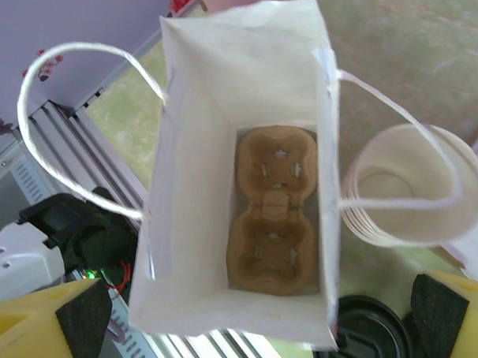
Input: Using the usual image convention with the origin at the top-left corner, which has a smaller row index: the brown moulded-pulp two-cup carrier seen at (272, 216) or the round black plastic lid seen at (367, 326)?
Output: The brown moulded-pulp two-cup carrier
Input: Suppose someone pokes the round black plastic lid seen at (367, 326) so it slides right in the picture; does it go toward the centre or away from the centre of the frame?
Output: Away from the centre
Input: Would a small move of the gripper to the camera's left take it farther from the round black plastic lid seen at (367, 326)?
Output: Yes
